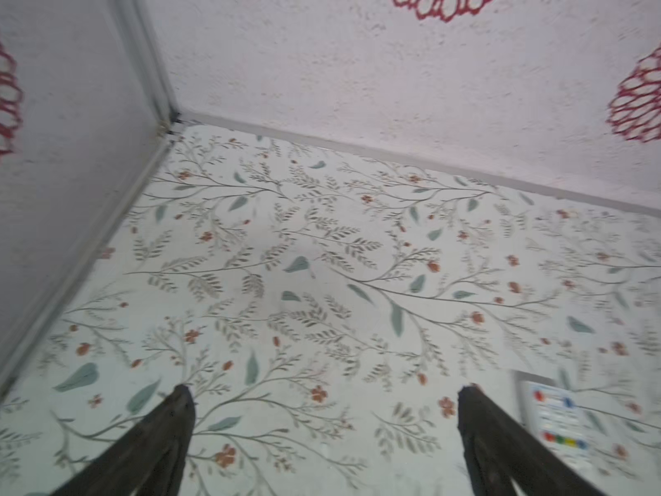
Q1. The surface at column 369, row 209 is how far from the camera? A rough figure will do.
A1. 40 cm

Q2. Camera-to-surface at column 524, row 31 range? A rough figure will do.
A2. 34 cm

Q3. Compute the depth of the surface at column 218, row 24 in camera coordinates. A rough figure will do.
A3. 38 cm

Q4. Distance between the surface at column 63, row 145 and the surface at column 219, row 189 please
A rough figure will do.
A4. 18 cm

